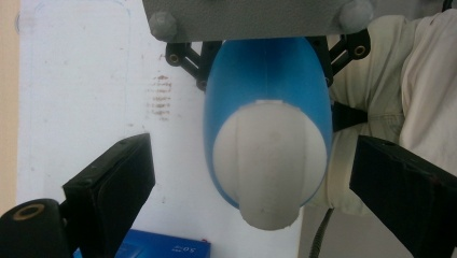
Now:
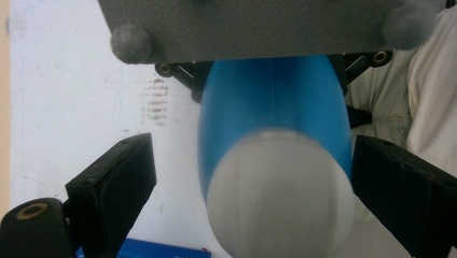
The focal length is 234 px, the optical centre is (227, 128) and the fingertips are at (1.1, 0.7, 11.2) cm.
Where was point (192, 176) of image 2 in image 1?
[193, 170]
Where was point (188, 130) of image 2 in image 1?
[190, 125]
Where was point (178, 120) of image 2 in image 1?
[181, 116]
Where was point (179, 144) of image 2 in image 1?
[181, 139]
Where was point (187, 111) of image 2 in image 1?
[189, 107]
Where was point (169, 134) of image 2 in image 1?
[172, 129]
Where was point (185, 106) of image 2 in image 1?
[188, 102]
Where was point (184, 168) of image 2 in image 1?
[186, 161]
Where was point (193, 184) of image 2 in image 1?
[193, 177]
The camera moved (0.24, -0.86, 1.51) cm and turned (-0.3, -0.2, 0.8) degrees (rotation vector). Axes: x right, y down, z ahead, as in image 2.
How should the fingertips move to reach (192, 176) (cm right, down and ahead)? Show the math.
Match in image 1: (193, 170)
Lens distortion: small
Without the rotation = (193, 170) rotated by (0.3, 0.2, -0.8) degrees = (194, 169)
Disparity in y = 169 - 176 = -7 px, too small to triangulate
Depth by eye: about 35.8 cm
Right of the camera = (x - centre x) * depth / focal length = (192 - 227) * 35.8 / 234 = -5.4 cm
Down from the camera = (y - centre y) * depth / focal length = (176 - 128) * 35.8 / 234 = 7.3 cm
From the fingertips = (right, down, depth) - fingertips = (-5.4, 7.3, 35.8) - (1.1, 0.7, 11.2) = (-6.5, 6.6, 24.6) cm
Between the fingers? no
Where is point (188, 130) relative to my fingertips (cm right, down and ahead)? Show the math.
Match in image 1: (190, 125)
Lens distortion: small
Without the rotation = (190, 125) rotated by (0.3, 0.2, -0.8) degrees = (191, 124)
Disparity in y = 124 - 130 = -6 px, too small to triangulate
Depth by eye: about 35.5 cm
Right of the camera = (x - centre x) * depth / focal length = (188 - 227) * 35.5 / 234 = -5.9 cm
Down from the camera = (y - centre y) * depth / focal length = (130 - 128) * 35.5 / 234 = 0.3 cm
From the fingertips = (right, down, depth) - fingertips = (-5.9, 0.3, 35.5) - (1.1, 0.7, 11.2) = (-7.0, -0.4, 24.3) cm
Between the fingers? no
